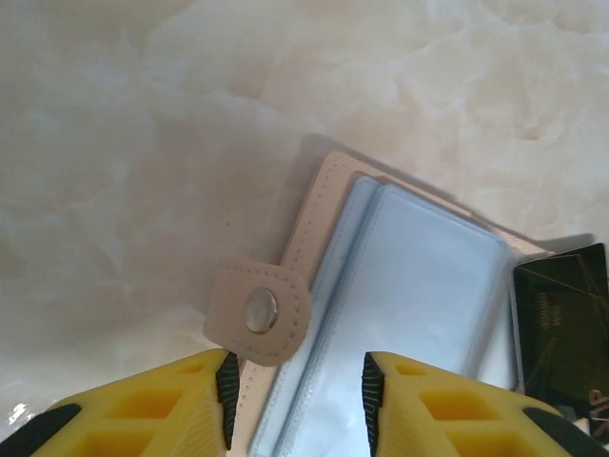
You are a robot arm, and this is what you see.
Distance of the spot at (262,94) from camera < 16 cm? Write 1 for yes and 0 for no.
1
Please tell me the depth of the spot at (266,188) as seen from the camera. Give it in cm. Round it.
12 cm
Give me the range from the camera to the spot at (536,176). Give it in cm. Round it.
15 cm
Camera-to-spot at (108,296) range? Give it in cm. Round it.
11 cm
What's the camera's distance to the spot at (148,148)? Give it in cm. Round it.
10 cm
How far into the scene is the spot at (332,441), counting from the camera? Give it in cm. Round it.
13 cm
